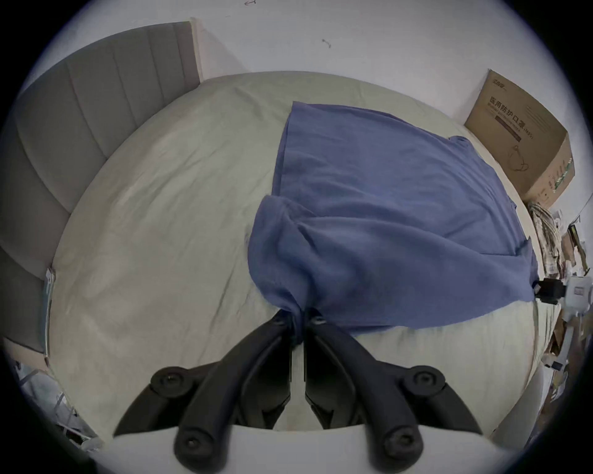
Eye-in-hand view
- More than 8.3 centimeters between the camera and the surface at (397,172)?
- Yes
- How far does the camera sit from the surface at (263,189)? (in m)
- Roughly 0.173 meters
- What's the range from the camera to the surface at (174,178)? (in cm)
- Roughly 18.1 centimeters
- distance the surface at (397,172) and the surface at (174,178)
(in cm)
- Roughly 29.7 centimeters
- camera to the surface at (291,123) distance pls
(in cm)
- Roughly 24.3 centimeters
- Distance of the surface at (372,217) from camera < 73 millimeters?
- No
